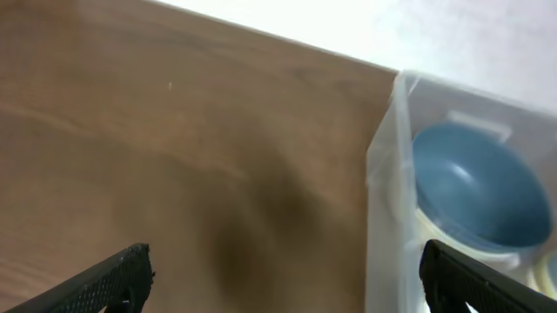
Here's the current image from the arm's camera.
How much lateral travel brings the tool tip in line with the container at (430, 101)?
Right: 0.199 meters
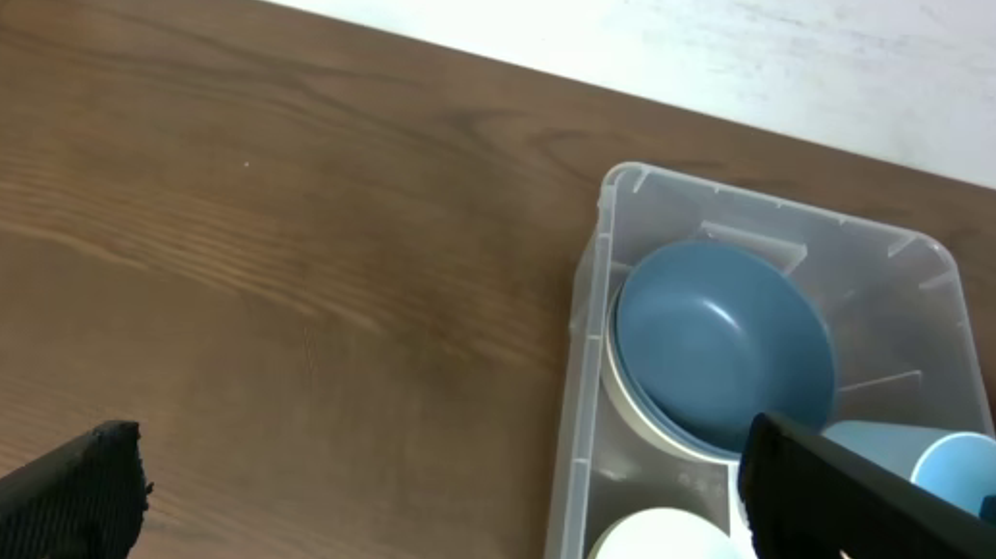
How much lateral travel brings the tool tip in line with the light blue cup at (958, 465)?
Right: 0.283 meters
